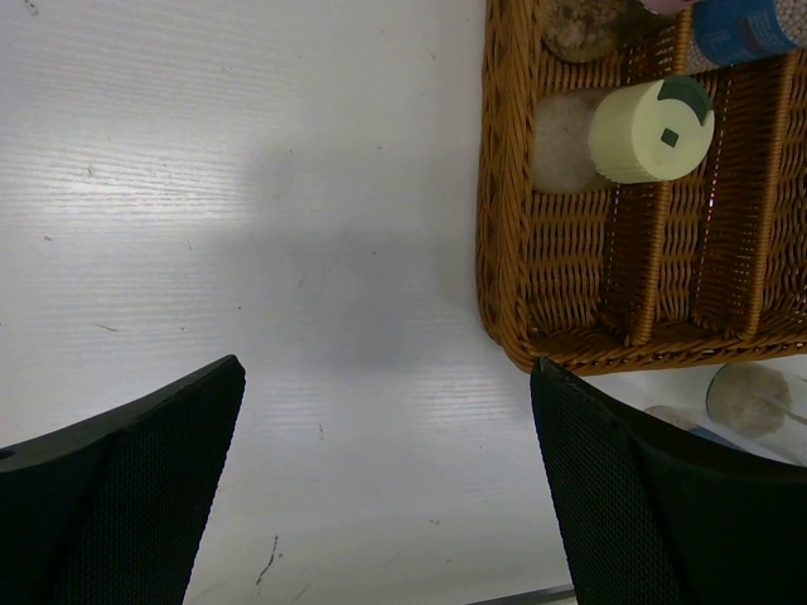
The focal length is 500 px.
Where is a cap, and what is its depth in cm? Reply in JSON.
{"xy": [651, 131], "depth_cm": 22.5}
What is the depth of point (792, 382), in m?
0.389
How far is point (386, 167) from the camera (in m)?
0.312
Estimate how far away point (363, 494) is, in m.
0.359
